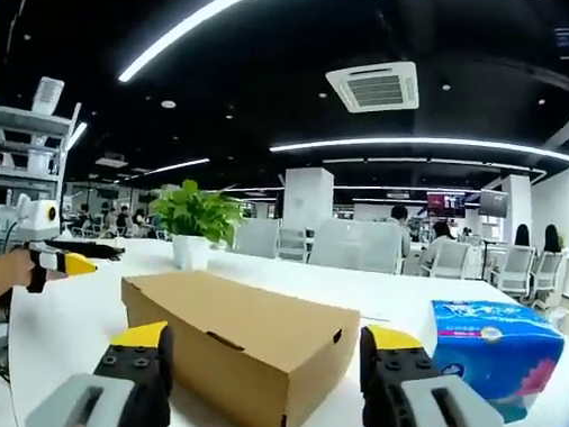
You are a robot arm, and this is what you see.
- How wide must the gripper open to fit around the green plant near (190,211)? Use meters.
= 0.170
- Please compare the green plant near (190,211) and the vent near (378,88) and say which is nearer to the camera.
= green plant
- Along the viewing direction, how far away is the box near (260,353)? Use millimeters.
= 153
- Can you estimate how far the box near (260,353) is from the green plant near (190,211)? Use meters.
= 0.720
